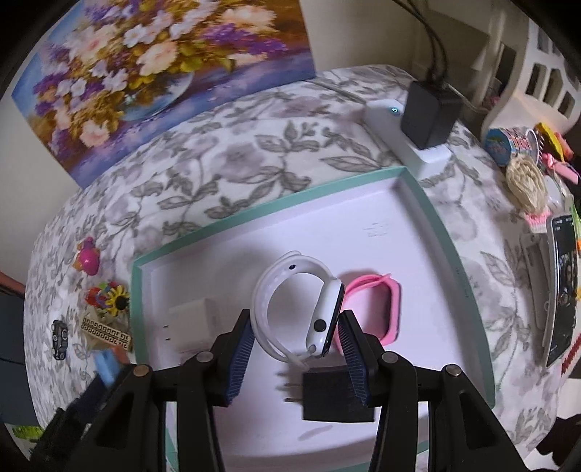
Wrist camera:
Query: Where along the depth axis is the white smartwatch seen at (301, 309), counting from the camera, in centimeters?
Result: Close to 17.6 cm.
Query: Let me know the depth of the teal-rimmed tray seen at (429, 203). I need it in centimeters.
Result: That's 16.0 cm.
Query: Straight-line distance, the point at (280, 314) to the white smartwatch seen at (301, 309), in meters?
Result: Around 0.018 m.
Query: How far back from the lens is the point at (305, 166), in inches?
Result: Looks like 9.0 in.
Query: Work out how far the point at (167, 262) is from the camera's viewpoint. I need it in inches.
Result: Roughly 8.3 in.
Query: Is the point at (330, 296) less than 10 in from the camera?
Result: Yes
